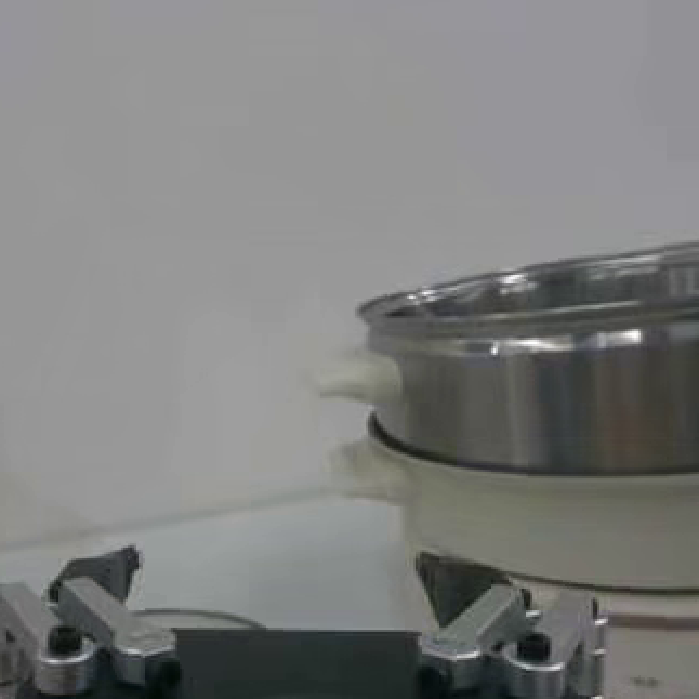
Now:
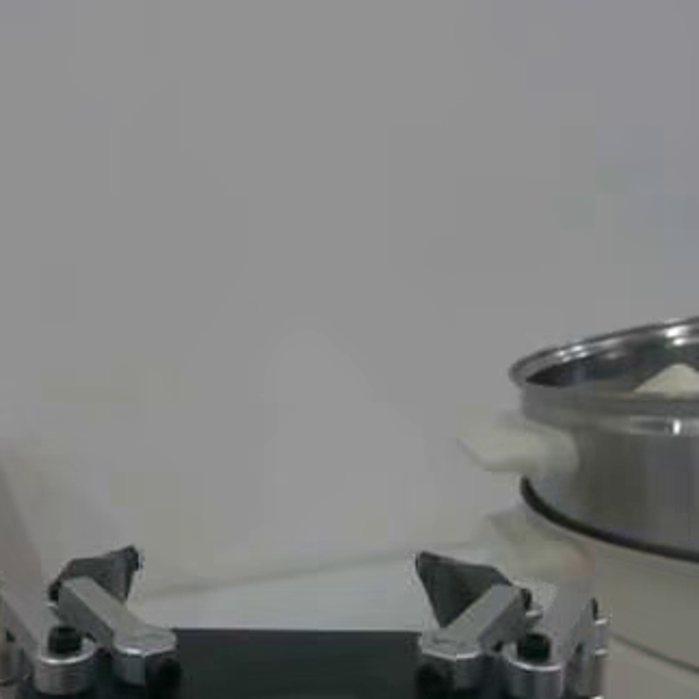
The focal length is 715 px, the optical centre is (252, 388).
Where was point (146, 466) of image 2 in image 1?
[38, 414]
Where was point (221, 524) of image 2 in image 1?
[115, 471]
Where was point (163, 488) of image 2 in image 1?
[56, 436]
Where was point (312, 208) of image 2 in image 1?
[203, 156]
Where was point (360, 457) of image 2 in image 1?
[251, 404]
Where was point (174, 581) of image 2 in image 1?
[58, 525]
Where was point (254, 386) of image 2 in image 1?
[146, 334]
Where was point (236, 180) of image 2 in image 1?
[127, 126]
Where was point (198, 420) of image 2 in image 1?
[90, 368]
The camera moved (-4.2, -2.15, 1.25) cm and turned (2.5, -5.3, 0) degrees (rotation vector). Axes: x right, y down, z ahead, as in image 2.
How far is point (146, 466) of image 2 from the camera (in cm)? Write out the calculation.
In image 1: (38, 414)
Lens distortion: small
Without the rotation = (38, 414) rotated by (-2.5, 5.3, 0) degrees = (108, 444)
Shift in x = 108 - 146 = -38 px
Pixels from centre = 108 - 252 = -144 px
Depth = (focal length * move right - pixels from centre * move ahead) / shift = (715 * (-4.2) - (-144) * 1.25) / (-38) = (-3003 - (-180)) / (-38) = -2823 / (-38) = 74.3 cm
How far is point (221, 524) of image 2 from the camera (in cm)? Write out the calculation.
In image 1: (115, 471)
Lens distortion: small
Without the rotation = (115, 471) rotated by (-2.5, 5.3, 0) degrees = (182, 501)
Shift in x = 182 - 221 = -39 px
Pixels from centre = 182 - 252 = -70 px
Depth = (focal length * move right - pixels from centre * move ahead) / shift = (715 * (-4.2) - (-70) * 1.25) / (-39) = (-3003 - (-87.5)) / (-39) = -2915.5 / (-39) = 74.8 cm
